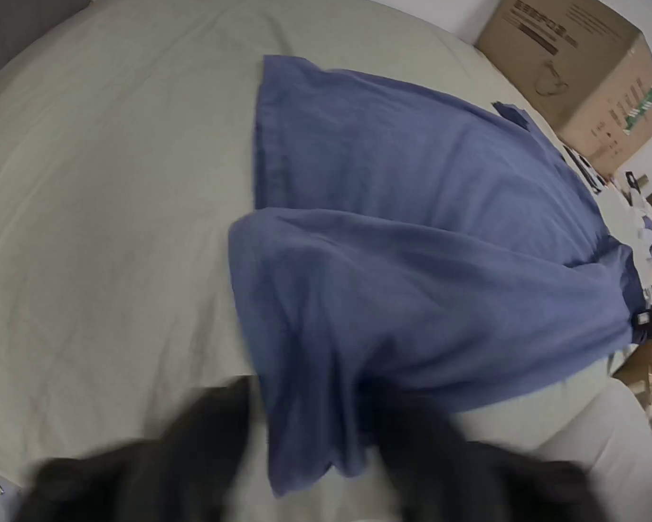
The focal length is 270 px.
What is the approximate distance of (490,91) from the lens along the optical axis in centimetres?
45.2

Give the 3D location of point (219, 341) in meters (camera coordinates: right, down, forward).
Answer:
(-0.057, 0.043, 0.133)

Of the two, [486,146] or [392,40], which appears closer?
[486,146]

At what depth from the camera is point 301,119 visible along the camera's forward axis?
0.211 m

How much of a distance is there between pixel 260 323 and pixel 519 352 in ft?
0.698

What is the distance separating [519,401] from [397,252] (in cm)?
17.8

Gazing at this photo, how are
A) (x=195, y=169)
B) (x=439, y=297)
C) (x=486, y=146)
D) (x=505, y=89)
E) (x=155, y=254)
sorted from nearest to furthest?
(x=155, y=254) < (x=195, y=169) < (x=439, y=297) < (x=486, y=146) < (x=505, y=89)

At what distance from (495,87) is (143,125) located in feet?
2.392

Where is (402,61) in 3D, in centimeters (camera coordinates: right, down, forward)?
(13.0, -32.8, 35.5)

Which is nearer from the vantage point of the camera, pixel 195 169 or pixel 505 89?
pixel 195 169

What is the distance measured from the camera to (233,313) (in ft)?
0.465

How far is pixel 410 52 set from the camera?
398 mm

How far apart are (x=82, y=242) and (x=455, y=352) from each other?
26.2 centimetres

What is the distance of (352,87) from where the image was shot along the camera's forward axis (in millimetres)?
259

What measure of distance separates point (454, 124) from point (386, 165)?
0.156m

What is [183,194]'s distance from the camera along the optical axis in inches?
6.12

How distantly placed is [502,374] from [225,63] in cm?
40.3

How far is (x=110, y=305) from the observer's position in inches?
4.58

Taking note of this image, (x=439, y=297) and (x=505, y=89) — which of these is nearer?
(x=439, y=297)

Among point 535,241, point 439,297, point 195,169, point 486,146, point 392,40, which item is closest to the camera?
point 195,169

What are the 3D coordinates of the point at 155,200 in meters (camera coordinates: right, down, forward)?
(-0.109, -0.039, 0.148)

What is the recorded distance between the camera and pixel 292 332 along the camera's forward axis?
0.147m

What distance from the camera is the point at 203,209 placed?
15.5 centimetres
